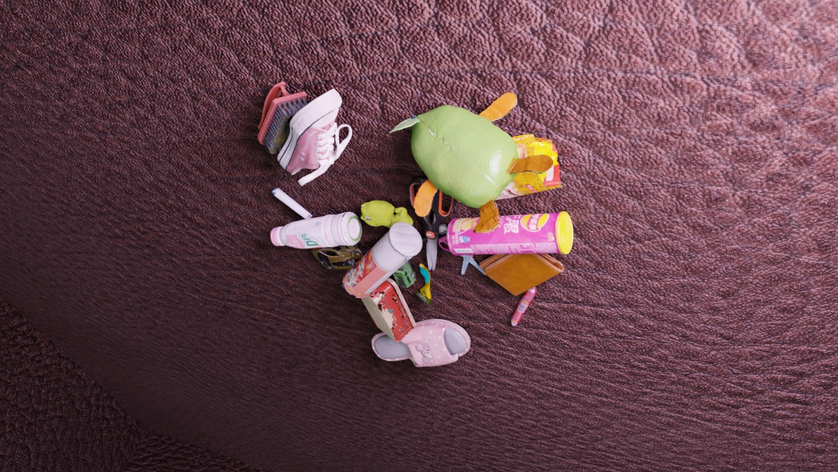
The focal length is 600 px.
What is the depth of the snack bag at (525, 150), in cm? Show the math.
Edges: (550, 140), (497, 199)
Real span ≈ 12.8 cm
Apparent span = √((550 - 497)² + (199 - 140)²) = 79 px
Distance from the camera = focal length · real span / apparent span = 600 · 12.8 / 79 = 97.2 cm
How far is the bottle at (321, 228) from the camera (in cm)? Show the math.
Edges: (270, 235), (361, 227)
Real span ≈ 19.0 cm
Apparent span = √((361 - 270)² + (235 - 227)²) = 91 px
Distance from the camera = focal length · real span / apparent span = 600 · 19.0 / 91 = 125.3 cm
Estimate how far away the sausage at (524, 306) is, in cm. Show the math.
Edges: (534, 286), (511, 325)
Real span ≈ 9.3 cm
Apparent span = √((534 - 511)² + (325 - 286)²) = 45 px
Distance from the camera = focal length · real span / apparent span = 600 · 9.3 / 45 = 124.0 cm
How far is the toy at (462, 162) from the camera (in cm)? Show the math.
Edges: (413, 203), (553, 159)
Real span ≈ 21.8 cm
Apparent span = √((553 - 413)² + (203 - 159)²) = 147 px
Distance from the camera = focal length · real span / apparent span = 600 · 21.8 / 147 = 89.0 cm
